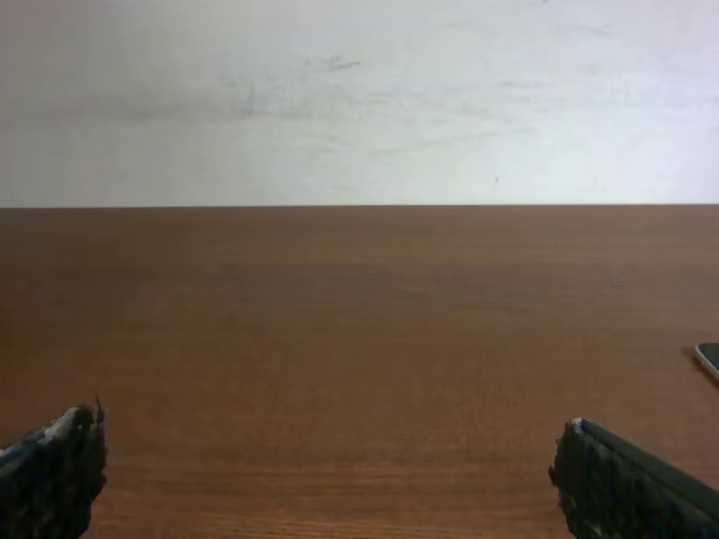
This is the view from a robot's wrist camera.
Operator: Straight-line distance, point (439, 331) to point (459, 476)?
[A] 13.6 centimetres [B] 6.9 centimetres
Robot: A
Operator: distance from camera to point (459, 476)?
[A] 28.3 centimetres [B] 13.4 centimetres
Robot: A
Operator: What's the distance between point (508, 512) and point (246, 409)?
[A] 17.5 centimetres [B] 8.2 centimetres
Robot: A
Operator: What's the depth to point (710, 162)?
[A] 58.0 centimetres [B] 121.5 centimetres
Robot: A
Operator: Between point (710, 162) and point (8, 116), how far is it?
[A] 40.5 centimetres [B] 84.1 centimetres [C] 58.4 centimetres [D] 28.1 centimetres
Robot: B
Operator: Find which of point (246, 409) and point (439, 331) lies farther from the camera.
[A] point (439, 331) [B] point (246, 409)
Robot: A
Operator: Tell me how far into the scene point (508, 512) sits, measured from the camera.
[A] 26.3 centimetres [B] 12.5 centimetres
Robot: A
